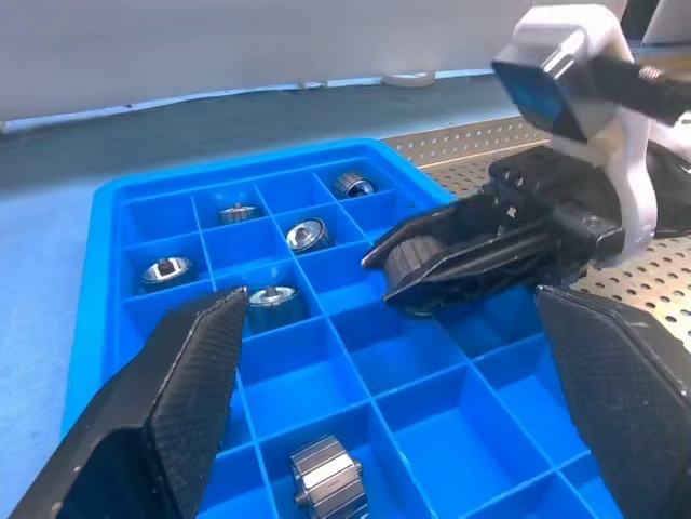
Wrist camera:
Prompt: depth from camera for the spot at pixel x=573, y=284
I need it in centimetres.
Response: Roughly 30.6 centimetres.

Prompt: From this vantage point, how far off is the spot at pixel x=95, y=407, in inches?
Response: Roughly 2.4 inches.

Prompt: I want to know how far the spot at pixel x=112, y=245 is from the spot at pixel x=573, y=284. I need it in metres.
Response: Roughly 0.314 metres.

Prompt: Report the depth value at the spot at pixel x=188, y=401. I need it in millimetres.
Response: Roughly 70 millimetres.

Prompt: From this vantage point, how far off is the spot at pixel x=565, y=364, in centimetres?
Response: Roughly 9.2 centimetres.

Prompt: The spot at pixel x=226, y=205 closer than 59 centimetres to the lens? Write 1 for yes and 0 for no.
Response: 1

